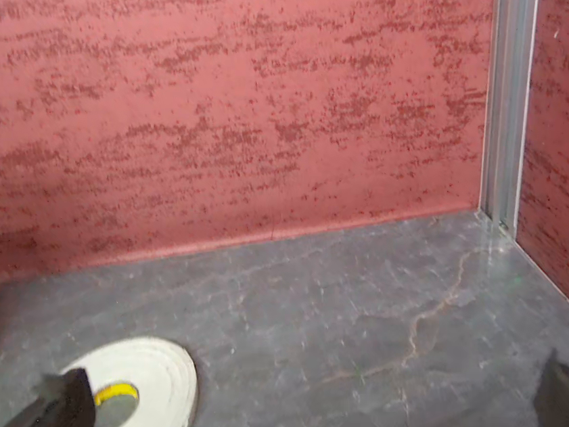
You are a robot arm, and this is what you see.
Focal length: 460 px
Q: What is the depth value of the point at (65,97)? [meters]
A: Around 0.451 m.
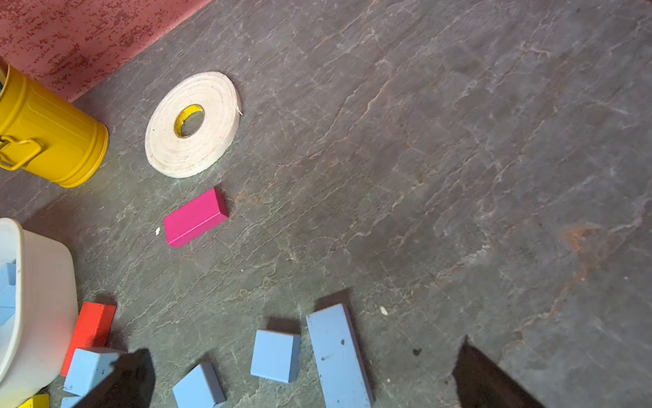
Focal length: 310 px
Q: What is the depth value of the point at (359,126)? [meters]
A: Around 0.281 m.
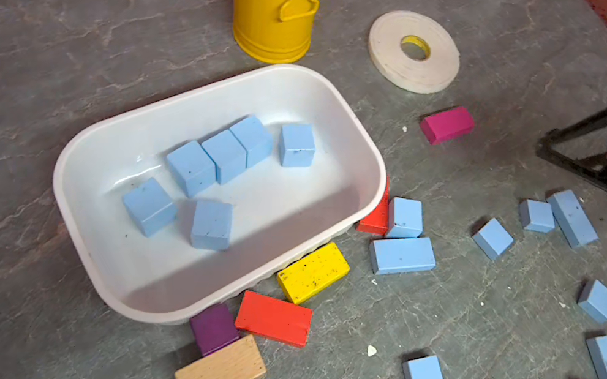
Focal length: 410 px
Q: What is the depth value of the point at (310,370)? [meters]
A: Around 0.342 m.
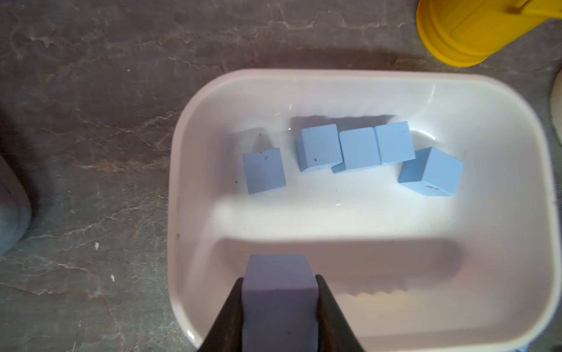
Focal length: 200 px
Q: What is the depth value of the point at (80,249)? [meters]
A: Around 0.168 m.
